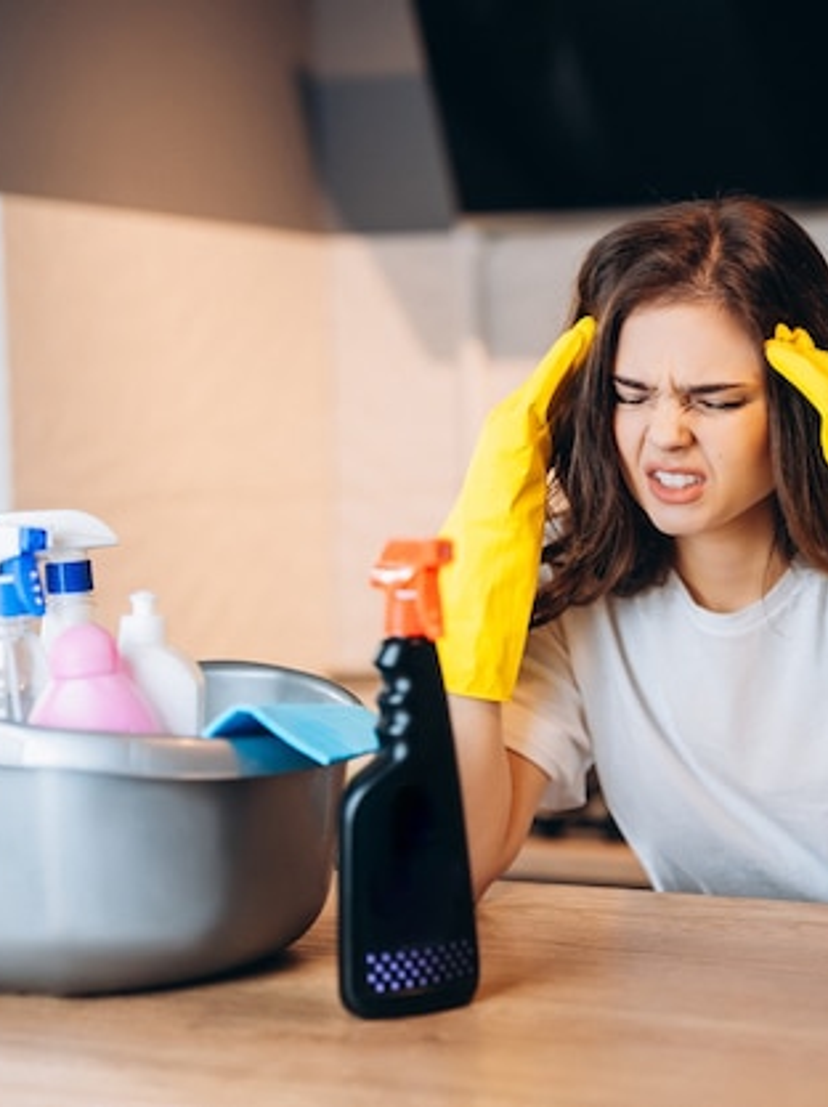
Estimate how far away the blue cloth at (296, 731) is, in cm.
124.9
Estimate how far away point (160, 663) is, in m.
1.313
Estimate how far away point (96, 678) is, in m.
1.250
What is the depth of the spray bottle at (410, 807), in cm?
119.4
